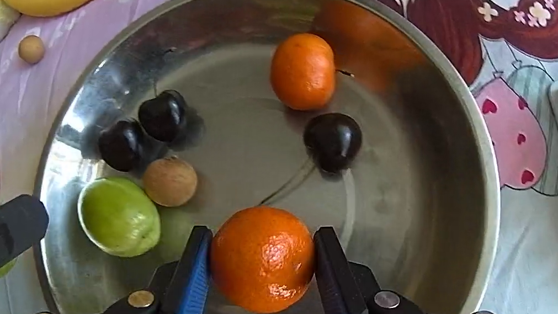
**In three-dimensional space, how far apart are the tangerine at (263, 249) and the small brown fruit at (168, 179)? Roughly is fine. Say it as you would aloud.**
three inches

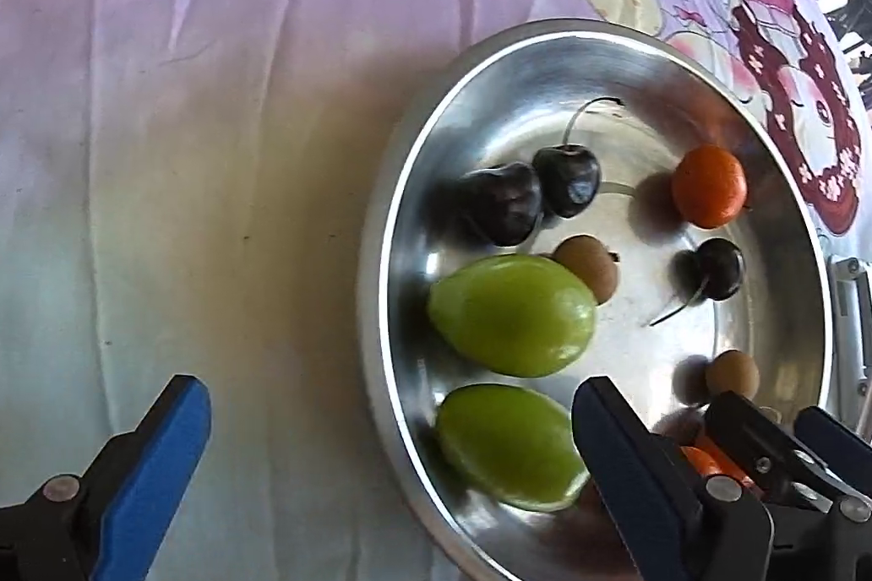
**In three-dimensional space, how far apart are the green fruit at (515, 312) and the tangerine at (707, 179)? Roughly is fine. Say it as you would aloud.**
five inches

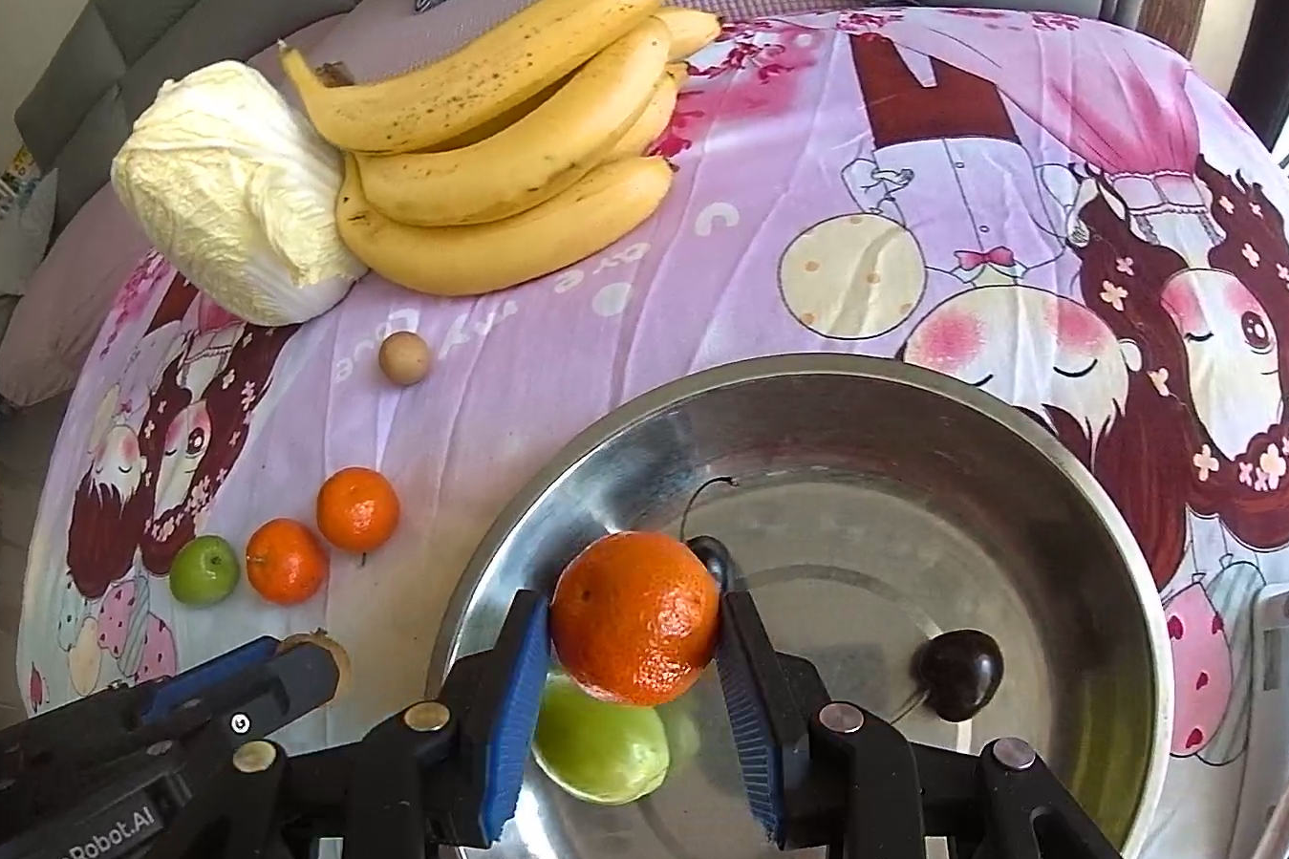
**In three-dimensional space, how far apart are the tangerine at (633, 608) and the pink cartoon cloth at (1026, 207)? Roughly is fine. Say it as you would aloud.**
nine inches

